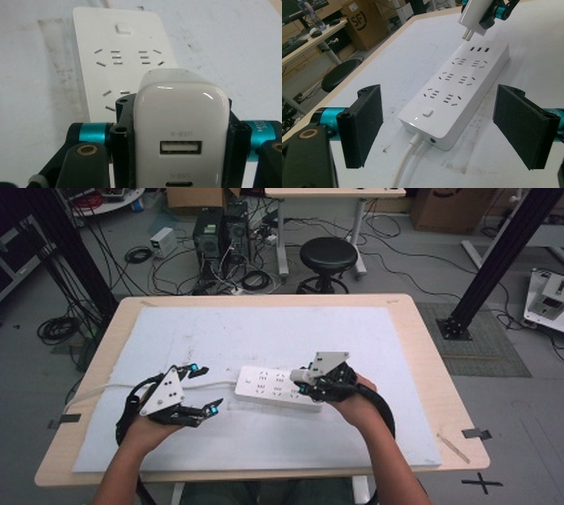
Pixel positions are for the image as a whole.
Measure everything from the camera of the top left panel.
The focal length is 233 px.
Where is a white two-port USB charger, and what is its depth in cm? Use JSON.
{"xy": [178, 153], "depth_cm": 8.3}
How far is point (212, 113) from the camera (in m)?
0.079
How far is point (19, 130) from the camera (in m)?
0.175
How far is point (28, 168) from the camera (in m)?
0.166
